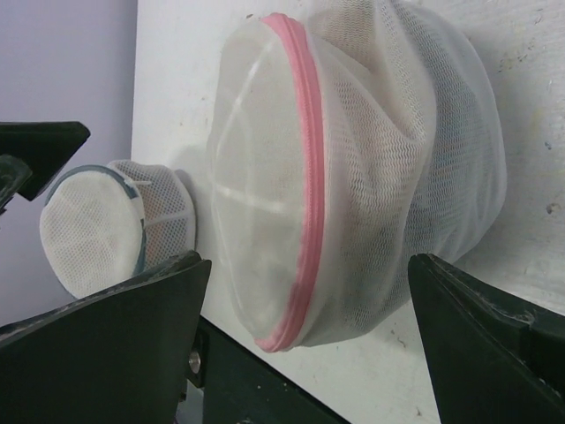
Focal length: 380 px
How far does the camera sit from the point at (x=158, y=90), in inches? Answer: approx. 24.3 inches
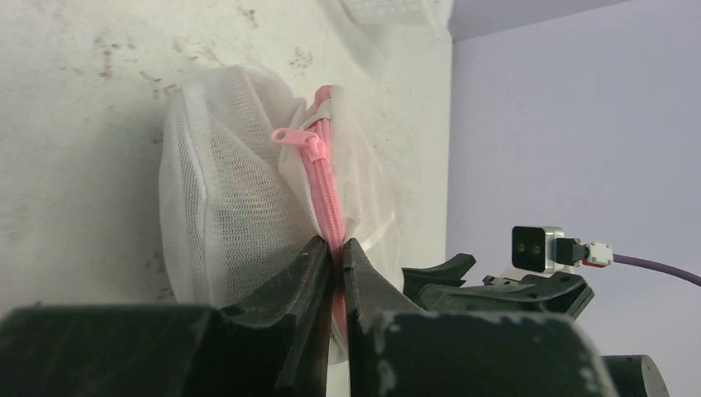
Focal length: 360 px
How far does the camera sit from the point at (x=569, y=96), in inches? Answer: approx. 29.0 inches
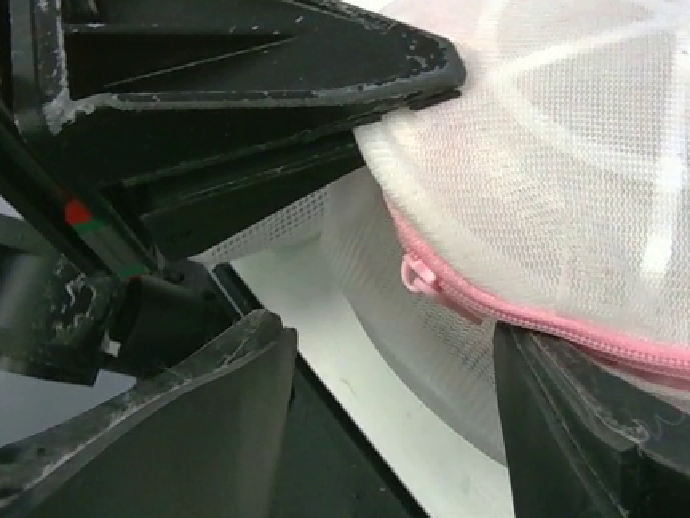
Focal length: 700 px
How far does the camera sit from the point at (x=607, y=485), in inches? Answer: approx. 2.8 inches
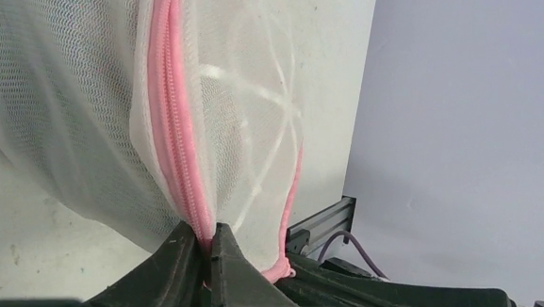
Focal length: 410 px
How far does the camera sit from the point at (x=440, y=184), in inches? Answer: approx. 28.3 inches
